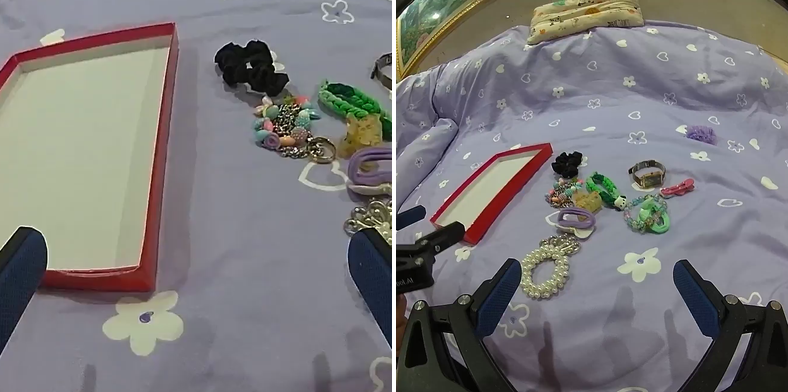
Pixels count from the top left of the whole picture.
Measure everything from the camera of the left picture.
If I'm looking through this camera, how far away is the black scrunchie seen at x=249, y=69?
around 31.2 cm
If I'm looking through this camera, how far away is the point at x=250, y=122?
around 29.1 cm
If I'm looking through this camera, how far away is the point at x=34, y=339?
around 17.8 cm
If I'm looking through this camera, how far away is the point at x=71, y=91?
around 35.2 cm
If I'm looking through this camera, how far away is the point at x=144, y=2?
around 42.3 cm
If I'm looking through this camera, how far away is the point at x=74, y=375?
around 16.4 cm
